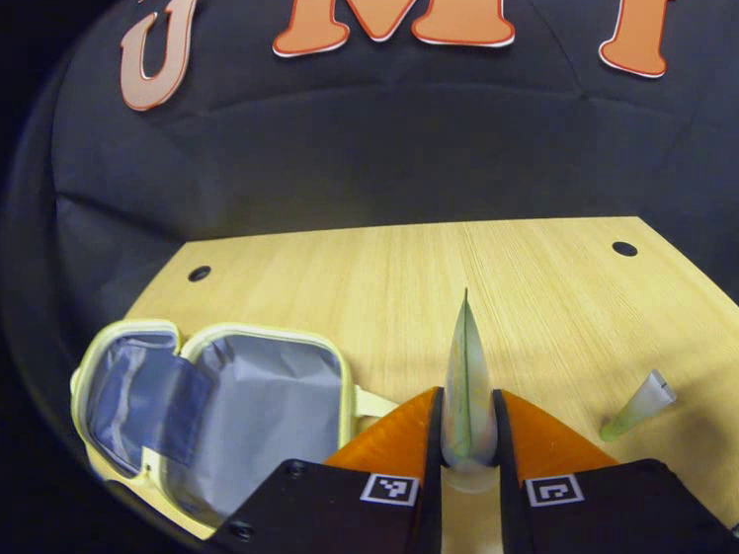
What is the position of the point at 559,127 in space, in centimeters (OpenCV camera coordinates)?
(32.9, -31.5, 43.9)

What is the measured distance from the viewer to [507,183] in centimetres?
55.2

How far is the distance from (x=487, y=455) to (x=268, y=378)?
35.8 centimetres

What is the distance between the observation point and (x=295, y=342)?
36.8 centimetres

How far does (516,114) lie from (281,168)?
45.5cm

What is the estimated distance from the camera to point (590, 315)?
378mm

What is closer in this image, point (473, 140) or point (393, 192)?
point (473, 140)

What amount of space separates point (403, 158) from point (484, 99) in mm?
190

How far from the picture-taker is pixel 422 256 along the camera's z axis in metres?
0.58

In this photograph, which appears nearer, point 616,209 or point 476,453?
point 476,453

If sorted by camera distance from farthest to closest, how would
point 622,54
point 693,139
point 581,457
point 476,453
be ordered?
point 693,139 > point 622,54 > point 476,453 > point 581,457

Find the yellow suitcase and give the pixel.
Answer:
[347, 384]

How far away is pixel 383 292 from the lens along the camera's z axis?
51.5 centimetres

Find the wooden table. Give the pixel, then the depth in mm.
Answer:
[530, 290], 451 mm

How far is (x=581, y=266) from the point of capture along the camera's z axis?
47.2cm

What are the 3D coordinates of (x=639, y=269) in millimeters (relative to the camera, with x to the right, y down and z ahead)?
(490, -8, 425)

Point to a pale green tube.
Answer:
[466,359]

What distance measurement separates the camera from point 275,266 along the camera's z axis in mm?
629

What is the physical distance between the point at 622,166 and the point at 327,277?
665mm

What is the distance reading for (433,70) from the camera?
393 mm
